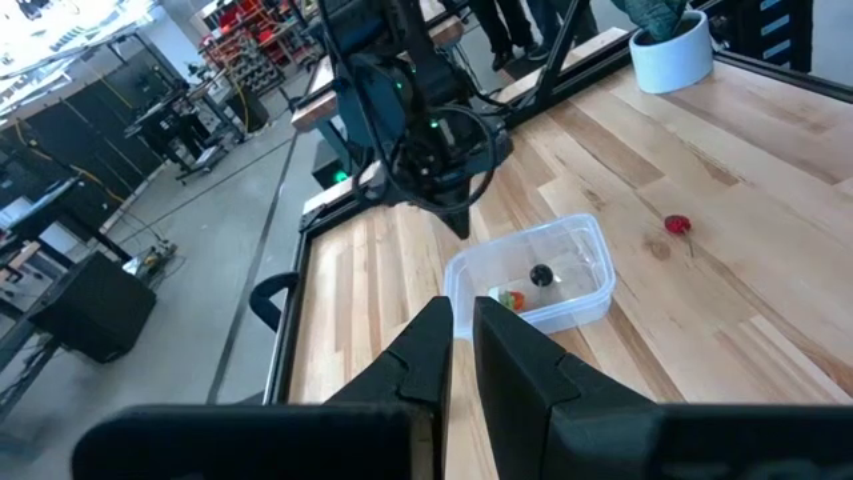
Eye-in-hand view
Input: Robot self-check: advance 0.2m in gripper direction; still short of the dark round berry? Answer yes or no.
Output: Yes.
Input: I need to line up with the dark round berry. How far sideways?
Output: Right by 0.110m.
